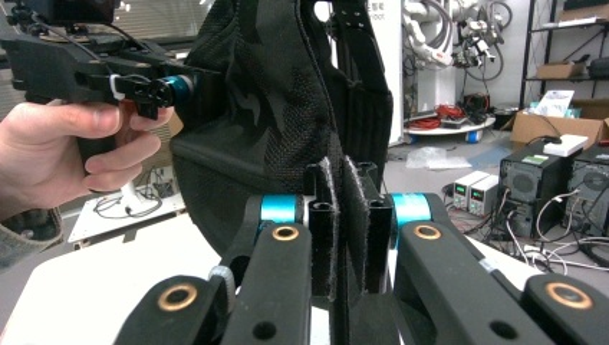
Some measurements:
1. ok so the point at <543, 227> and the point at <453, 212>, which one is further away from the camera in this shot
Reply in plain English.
the point at <453, 212>
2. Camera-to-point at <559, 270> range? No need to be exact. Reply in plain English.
The camera is 122 centimeters from the point at <559, 270>.
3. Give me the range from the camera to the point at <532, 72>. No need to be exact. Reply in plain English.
Roughly 272 centimeters.
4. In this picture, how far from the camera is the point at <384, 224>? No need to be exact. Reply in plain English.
Maybe 8 centimeters.
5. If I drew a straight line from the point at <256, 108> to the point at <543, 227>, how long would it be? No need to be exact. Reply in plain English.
About 170 centimeters.
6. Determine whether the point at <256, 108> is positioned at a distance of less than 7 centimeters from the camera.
no
